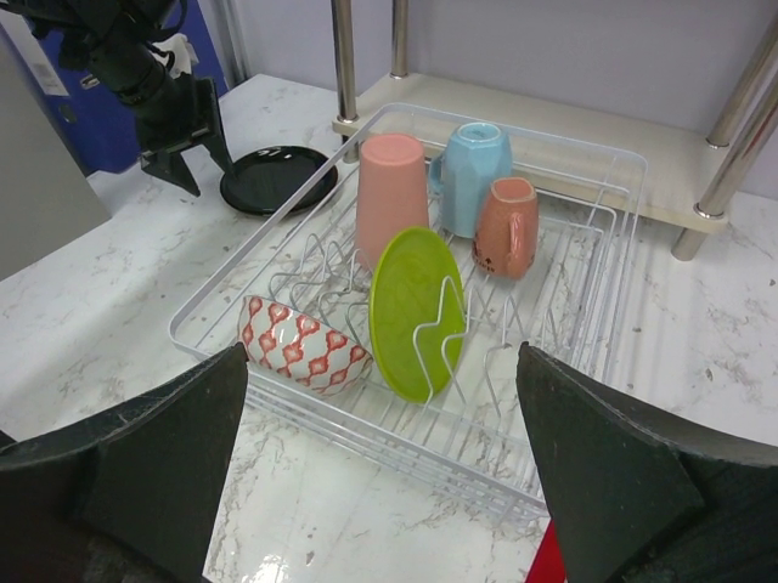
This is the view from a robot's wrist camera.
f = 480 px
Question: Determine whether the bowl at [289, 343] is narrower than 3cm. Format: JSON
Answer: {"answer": false}

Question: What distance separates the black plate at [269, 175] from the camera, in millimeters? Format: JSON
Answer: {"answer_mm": 656}

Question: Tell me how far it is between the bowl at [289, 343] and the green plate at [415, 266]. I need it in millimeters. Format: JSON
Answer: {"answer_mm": 131}

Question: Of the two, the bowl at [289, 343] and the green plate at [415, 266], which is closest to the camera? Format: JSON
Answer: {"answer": "bowl"}

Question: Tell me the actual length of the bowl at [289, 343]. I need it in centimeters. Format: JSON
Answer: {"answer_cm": 10.2}

